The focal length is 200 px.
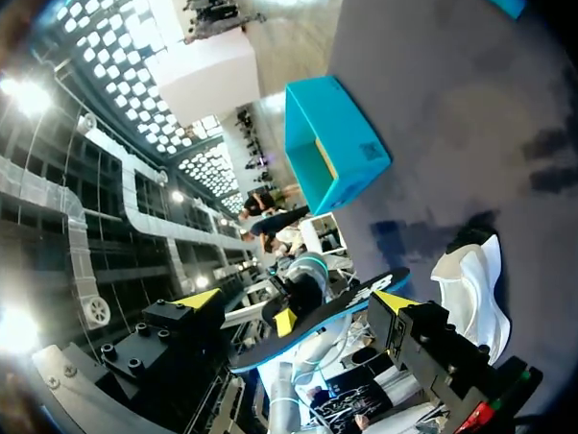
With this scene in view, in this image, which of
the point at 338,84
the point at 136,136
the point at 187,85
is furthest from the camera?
the point at 136,136

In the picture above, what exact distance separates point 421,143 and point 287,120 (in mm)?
427

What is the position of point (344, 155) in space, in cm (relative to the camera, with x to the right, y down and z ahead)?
(11.4, -12.9, 39.5)

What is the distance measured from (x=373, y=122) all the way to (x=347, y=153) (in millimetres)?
113

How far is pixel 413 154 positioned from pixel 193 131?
7480mm

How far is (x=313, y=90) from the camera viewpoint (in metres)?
0.437

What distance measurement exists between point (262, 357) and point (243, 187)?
7.586 metres

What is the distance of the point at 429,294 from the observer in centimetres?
39.5

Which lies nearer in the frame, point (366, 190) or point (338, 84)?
point (338, 84)

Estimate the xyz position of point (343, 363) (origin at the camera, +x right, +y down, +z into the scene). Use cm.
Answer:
(91.4, 253.6, 274.0)

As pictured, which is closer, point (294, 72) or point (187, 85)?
point (294, 72)

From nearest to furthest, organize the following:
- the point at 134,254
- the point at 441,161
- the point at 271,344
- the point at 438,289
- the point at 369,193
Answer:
the point at 271,344 < the point at 441,161 < the point at 438,289 < the point at 369,193 < the point at 134,254

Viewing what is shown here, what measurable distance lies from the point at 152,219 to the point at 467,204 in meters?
6.728

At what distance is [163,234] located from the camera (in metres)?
5.511

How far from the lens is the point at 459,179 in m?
0.235

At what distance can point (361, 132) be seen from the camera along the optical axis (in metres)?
0.411

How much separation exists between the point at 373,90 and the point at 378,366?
3.287m

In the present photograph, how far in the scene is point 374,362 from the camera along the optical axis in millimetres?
2272

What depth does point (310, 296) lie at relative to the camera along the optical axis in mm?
350

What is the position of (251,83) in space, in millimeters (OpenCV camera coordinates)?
(-1072, -3671, 4608)

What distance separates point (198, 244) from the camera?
690.4 centimetres

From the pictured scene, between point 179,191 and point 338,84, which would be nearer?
point 338,84

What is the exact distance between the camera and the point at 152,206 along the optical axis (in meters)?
5.483
